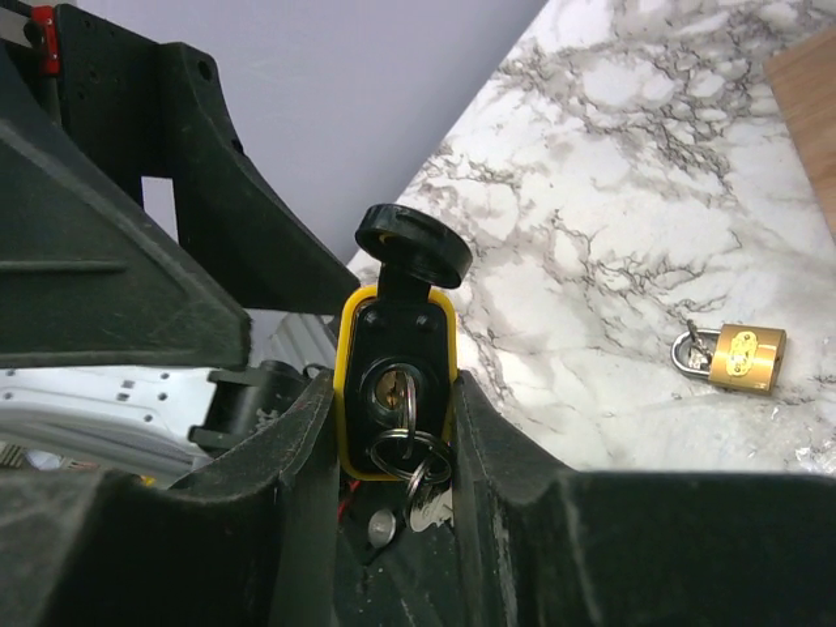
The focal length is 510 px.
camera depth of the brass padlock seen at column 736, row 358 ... 28.2 cm
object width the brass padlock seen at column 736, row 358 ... 3.7 cm
